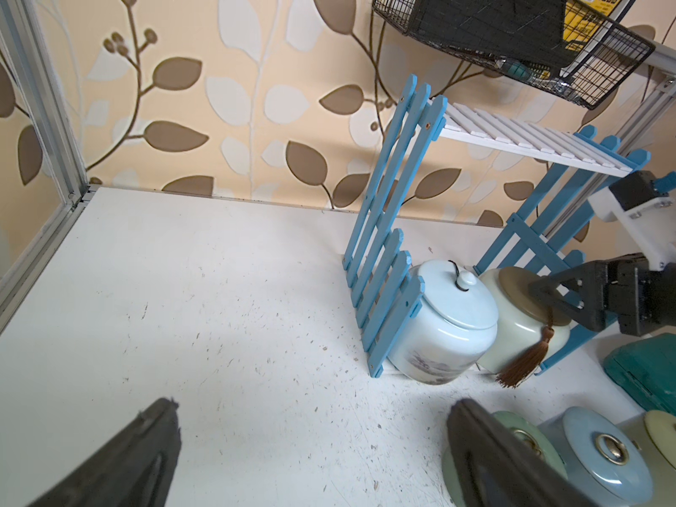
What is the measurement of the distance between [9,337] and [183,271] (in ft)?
0.620

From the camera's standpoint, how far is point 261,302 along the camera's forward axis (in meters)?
0.412

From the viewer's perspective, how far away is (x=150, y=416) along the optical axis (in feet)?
0.260

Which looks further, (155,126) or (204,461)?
(155,126)

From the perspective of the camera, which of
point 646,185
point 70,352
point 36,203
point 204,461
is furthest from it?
point 36,203

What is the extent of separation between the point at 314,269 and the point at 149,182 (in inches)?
14.51

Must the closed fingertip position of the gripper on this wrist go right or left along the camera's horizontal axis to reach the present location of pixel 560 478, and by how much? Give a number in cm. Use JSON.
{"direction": "right", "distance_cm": 5.7}

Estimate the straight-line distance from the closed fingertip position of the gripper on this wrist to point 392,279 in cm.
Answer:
24.9

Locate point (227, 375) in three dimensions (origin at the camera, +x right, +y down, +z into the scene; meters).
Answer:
(-0.132, 0.135, 0.326)

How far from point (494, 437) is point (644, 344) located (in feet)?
2.145

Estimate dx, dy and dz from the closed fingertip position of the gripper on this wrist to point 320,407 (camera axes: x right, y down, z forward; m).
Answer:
(-0.014, 0.121, 0.239)

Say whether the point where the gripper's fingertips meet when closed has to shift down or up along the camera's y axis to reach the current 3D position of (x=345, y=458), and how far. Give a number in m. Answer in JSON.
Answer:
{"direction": "down", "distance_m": 0.156}

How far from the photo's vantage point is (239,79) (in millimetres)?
465

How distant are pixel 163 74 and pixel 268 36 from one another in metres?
0.179

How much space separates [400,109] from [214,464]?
1.373ft

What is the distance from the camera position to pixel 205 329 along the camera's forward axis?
357 millimetres

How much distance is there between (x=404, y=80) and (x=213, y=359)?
21.43 inches

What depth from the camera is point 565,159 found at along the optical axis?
0.347 m

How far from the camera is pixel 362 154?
0.614m

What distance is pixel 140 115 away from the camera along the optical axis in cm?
45.9

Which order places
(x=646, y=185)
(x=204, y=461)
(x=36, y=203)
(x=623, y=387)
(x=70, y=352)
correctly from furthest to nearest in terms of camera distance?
(x=623, y=387), (x=36, y=203), (x=646, y=185), (x=70, y=352), (x=204, y=461)

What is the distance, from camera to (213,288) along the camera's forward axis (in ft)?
1.325

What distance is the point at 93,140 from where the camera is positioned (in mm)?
464

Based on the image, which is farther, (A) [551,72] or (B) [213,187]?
(B) [213,187]

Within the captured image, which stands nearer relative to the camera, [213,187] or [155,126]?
[155,126]

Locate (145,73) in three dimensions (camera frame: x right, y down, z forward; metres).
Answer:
(-0.308, -0.269, 0.426)

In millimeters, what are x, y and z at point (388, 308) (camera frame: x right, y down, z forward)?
(60, 63, 351)
